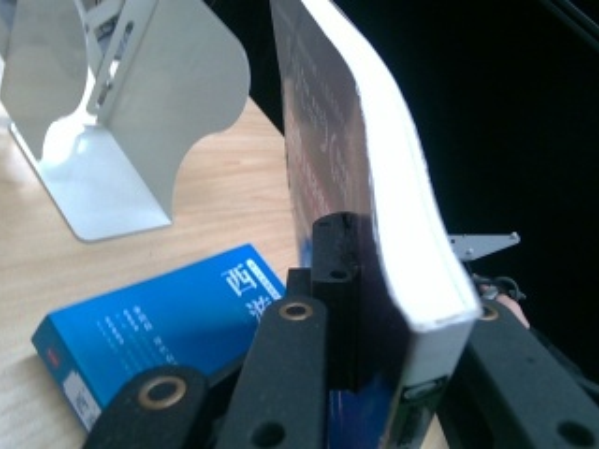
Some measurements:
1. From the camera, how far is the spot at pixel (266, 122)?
Seen from the camera, the spot at pixel (266, 122) lies at a depth of 646 millimetres.
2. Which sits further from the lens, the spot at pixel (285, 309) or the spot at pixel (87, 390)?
Of the spot at pixel (87, 390) and the spot at pixel (285, 309), the one farther from the camera is the spot at pixel (87, 390).
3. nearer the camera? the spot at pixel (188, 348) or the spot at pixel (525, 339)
The spot at pixel (188, 348) and the spot at pixel (525, 339) differ in depth, and the closer of them is the spot at pixel (525, 339).
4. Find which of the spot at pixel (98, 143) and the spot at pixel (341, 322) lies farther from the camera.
Measured from the camera, the farther of the spot at pixel (98, 143) and the spot at pixel (341, 322) is the spot at pixel (98, 143).
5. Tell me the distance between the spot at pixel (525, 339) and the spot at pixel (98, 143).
A straight line from the spot at pixel (525, 339) to the spot at pixel (98, 143) would be 418 millimetres long.
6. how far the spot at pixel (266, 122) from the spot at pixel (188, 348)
The spot at pixel (266, 122) and the spot at pixel (188, 348) are 452 millimetres apart.
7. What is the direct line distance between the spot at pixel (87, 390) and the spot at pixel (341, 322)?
A straight line from the spot at pixel (87, 390) to the spot at pixel (341, 322) would be 198 millimetres long.
